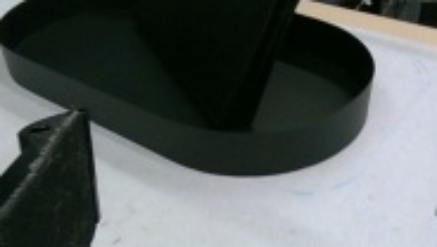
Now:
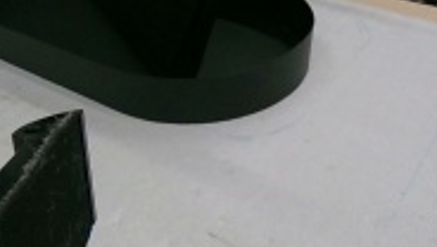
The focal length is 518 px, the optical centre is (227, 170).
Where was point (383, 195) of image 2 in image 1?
out of view
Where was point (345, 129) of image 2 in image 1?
[410, 183]
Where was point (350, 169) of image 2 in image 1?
[419, 230]
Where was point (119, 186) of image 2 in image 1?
[178, 245]
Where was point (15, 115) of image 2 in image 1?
hidden
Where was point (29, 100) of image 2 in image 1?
hidden
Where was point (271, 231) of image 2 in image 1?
out of view
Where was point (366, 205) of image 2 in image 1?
out of view
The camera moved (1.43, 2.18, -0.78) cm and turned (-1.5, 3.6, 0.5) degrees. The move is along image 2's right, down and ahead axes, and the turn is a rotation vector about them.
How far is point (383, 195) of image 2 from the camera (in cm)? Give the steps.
Same point in image 1: out of view, so can't triangulate
Estimated depth ≈ 24.7 cm
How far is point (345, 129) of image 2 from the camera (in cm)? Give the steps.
Same point in image 1: (410, 183)
Lens distortion: small
Without the rotation = (410, 183) rotated by (1.5, -3.6, -0.5) degrees = (374, 168)
Disparity in y = 168 − 129 = 39 px
Pixels from centre = 168 − 170 = -2 px
Depth = (focal length × move down − pixels from centre × move ahead) / disparity = (518 × 2.18 − (-2) × (-0.78)) / 39 = (1129.24 − 1.56) / 39 = 1127.68 / 39 = 28.9 cm
